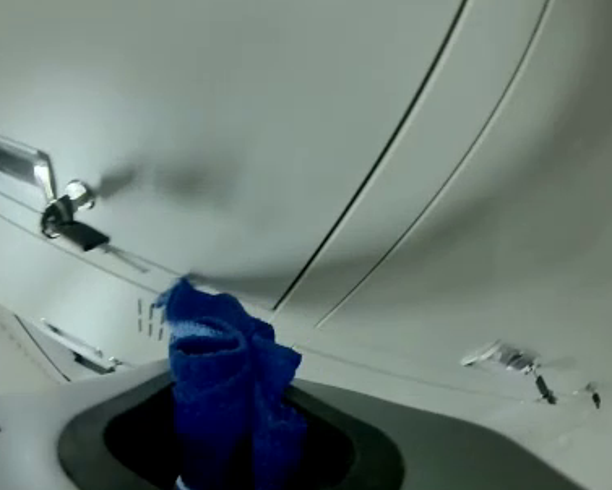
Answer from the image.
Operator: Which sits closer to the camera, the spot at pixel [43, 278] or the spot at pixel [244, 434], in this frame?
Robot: spot at pixel [244, 434]
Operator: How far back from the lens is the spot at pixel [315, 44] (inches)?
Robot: 3.1
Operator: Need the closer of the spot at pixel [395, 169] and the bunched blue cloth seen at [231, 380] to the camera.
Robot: bunched blue cloth seen at [231, 380]
